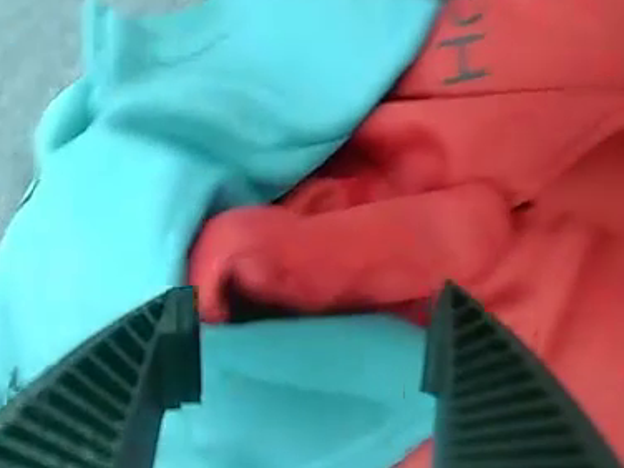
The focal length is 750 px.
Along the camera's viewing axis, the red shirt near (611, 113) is 23.2 centimeters out.
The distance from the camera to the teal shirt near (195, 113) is 24.8 centimeters.
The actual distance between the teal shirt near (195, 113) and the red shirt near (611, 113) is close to 13.0 centimeters.
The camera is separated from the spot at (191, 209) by 21.7 centimeters.
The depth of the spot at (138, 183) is 22.3 centimeters.
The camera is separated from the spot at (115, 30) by 28.1 centimeters.
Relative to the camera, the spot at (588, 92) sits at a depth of 23.8 centimeters.
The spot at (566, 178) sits 23.9 centimeters from the camera.
